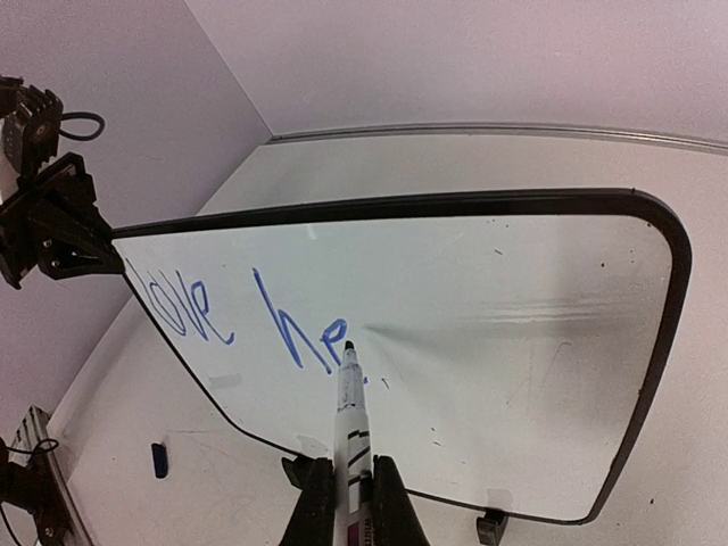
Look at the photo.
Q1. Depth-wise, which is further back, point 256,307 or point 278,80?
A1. point 278,80

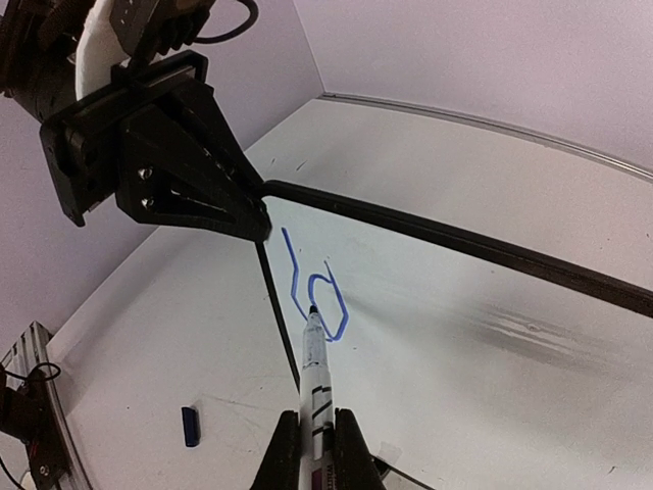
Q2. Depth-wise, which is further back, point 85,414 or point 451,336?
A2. point 85,414

